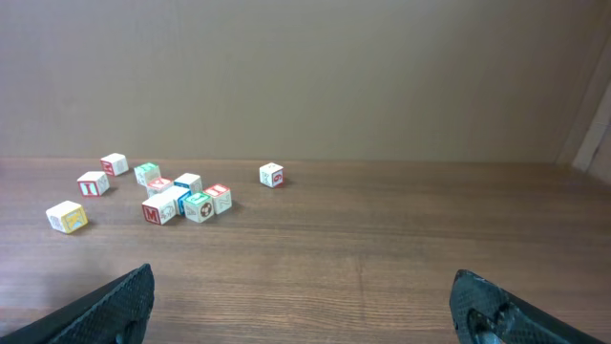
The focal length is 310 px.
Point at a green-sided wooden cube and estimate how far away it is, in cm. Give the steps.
Location: (198, 202)
Edges: (196, 193), (201, 222)
Size in pixels = sqrt((201 - 196)^2 + (222 - 193)^2) = 29 px
True size ≈ 4.2 cm
Distance from the camera = focal length * true size / size in pixels = 310 * 4.2 / 29 = 44.9 cm
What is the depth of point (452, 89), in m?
0.580
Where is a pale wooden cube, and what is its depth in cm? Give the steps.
Location: (67, 216)
Edges: (60, 203), (74, 230)
Size in pixels = sqrt((74 - 60)^2 + (230 - 203)^2) = 30 px
True size ≈ 4.1 cm
Distance from the camera = focal length * true size / size in pixels = 310 * 4.1 / 30 = 42.4 cm
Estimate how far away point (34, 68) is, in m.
0.569
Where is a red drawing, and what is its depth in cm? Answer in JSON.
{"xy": [151, 213], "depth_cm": 42.8}
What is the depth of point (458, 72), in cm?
56.6
